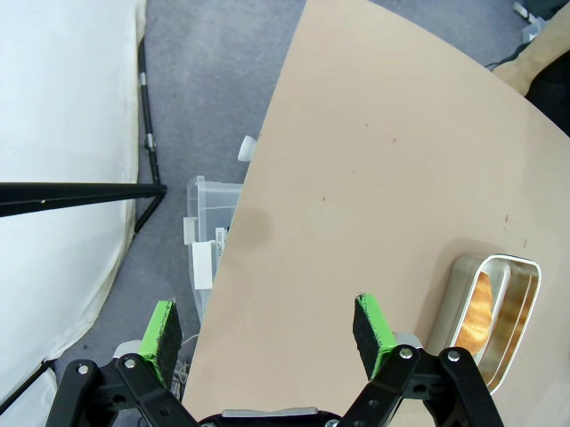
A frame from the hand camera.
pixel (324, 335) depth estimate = 320 millimeters
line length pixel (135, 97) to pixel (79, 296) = 761 millimeters
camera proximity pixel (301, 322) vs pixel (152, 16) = pixel (301, 322)
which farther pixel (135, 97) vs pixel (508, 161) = pixel (135, 97)
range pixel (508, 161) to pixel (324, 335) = 308 millimeters
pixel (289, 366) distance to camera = 318 millimeters
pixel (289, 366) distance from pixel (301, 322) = 53 millimeters
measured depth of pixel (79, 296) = 1000 millimeters
